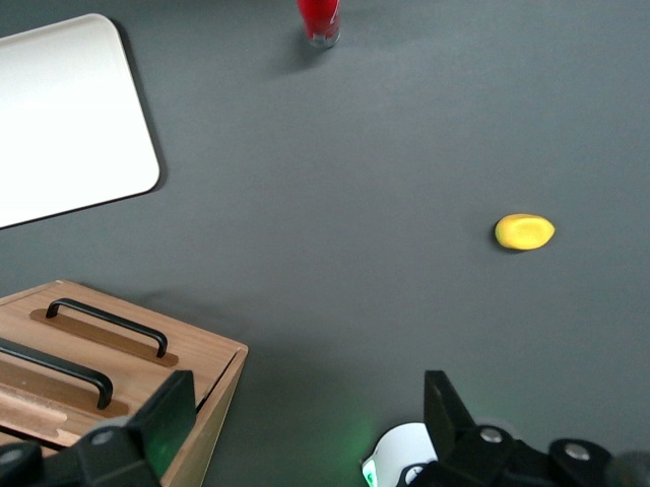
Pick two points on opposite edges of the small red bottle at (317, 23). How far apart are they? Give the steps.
Physical span ≈ 4.5 cm
Edge pixels: (304, 24), (338, 23)
Apparent span = √((338 - 304)² + (24 - 23)²) = 34 px
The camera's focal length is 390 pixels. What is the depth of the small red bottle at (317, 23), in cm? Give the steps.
Distance = focal length × physical span / apparent span = 390 × 4.5 / 34 = 51.6 cm
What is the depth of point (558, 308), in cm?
64.6
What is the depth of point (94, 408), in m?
0.39
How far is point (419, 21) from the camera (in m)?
0.58
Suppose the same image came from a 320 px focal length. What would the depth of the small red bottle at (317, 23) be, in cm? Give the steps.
Distance = focal length × physical span / apparent span = 320 × 4.5 / 34 = 42.4 cm
